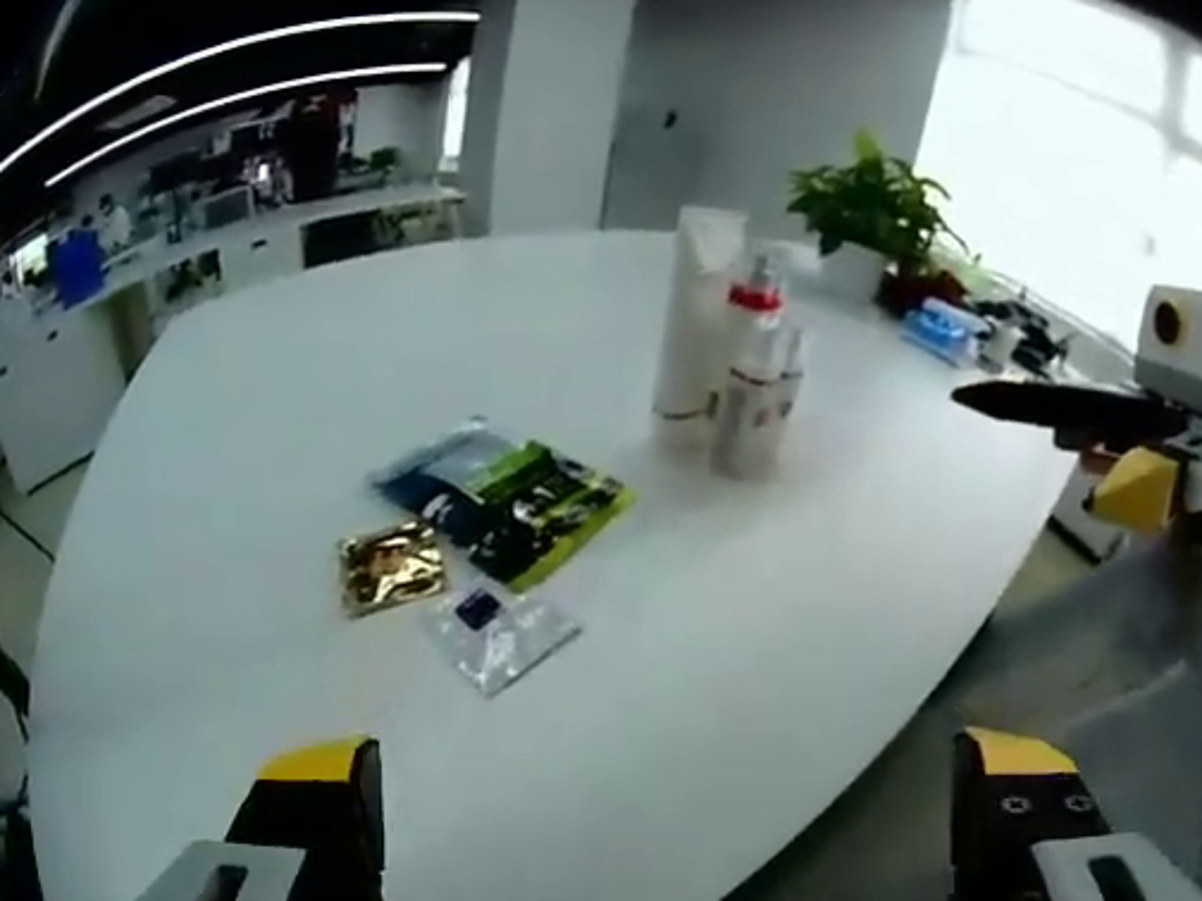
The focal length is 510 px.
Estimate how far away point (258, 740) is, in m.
0.172
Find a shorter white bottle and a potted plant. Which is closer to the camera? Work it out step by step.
Shorter white bottle: pixel (750, 427), depth ≈ 35.0 cm
Potted plant: pixel (871, 213), depth ≈ 78.2 cm
Comparison: 35.0 < 78.2
Answer: shorter white bottle
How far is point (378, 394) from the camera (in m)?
0.405
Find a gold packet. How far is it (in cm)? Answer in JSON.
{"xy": [394, 566], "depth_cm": 26.6}
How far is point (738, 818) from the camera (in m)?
0.193
